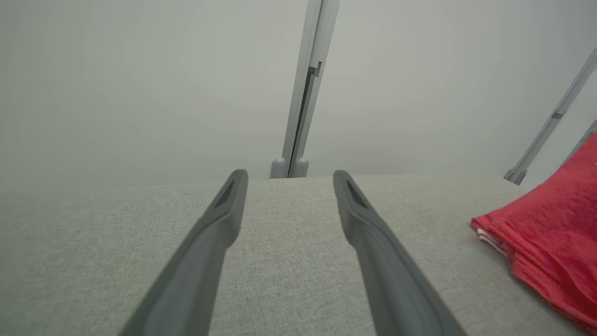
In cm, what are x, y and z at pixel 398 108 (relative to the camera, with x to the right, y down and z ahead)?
(29.5, -15.4, 67.4)

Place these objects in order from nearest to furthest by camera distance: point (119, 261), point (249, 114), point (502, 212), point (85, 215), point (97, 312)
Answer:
1. point (97, 312)
2. point (119, 261)
3. point (85, 215)
4. point (502, 212)
5. point (249, 114)

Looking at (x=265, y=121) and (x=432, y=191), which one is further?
(x=265, y=121)

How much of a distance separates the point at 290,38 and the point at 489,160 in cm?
98.7

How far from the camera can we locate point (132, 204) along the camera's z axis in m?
0.250

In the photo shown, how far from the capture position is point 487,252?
0.260 meters

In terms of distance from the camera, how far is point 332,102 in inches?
23.74

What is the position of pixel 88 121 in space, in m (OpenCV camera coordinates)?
(-0.445, -0.083, 0.457)

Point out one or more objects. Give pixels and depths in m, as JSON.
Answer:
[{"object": "wall post", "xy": [303, 116], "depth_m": 0.608}, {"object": "garment", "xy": [550, 233], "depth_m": 0.223}]

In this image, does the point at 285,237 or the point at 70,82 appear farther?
the point at 70,82

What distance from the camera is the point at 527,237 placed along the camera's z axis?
233 millimetres

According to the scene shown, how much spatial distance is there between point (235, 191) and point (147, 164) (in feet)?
1.863

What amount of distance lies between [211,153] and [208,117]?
0.315 feet

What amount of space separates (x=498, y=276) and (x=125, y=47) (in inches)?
26.32

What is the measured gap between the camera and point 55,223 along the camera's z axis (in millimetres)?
207

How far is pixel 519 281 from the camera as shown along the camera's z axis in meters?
0.229

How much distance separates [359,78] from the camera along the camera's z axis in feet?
1.934

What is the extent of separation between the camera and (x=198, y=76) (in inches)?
18.88
